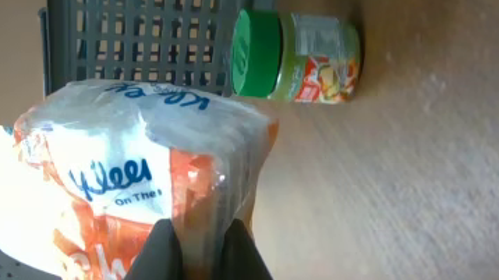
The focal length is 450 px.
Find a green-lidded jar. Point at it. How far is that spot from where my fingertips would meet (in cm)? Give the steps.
Where the fingertips would meet: pixel (194, 243), depth: about 9.5 cm
Green-lidded jar: pixel (297, 50), depth: about 31.4 cm
Ahead = object depth - fingertip depth = 31.4 - 9.5 = 21.9 cm
Right of the fingertips: about 7.1 cm
Down from the fingertips: about -5.3 cm
Total distance = sqrt(ahead^2 + right^2 + down^2) = sqrt(21.9^2 + 7.1^2 + (-5.3)^2) = 23.6 cm
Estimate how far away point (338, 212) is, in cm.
34.2
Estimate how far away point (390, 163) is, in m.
0.275
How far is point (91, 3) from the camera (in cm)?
53.0
